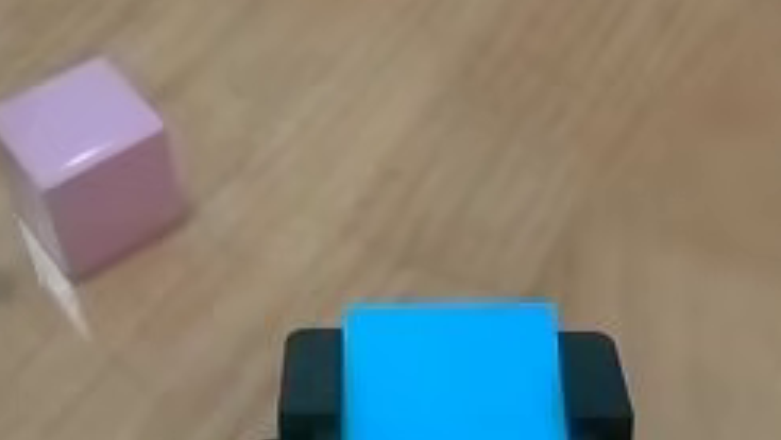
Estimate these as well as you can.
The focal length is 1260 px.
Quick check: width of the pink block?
roughly 35 mm
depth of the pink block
Depth: 270 mm.
